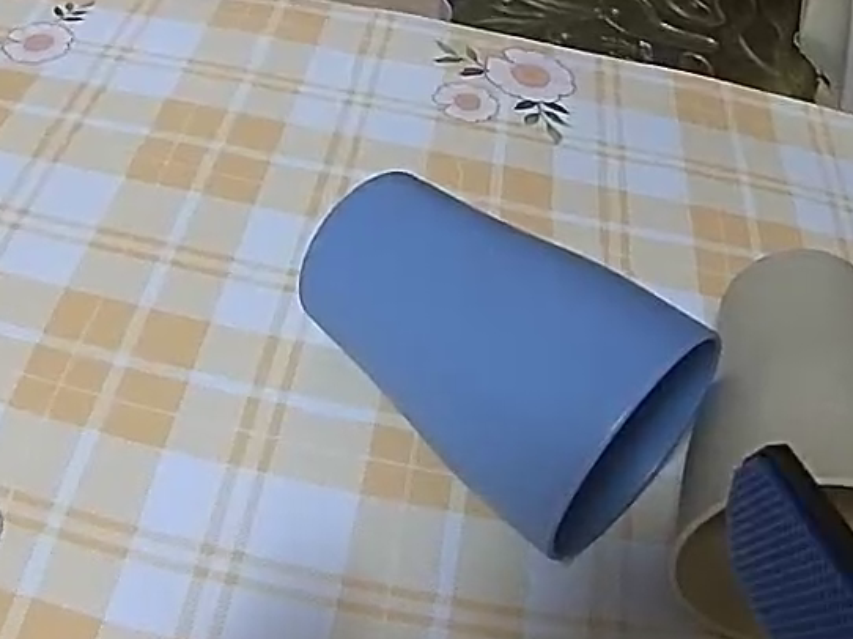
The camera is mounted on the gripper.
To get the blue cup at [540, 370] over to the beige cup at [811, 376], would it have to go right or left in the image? right
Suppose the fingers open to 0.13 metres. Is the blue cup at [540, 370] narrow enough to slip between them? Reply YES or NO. YES
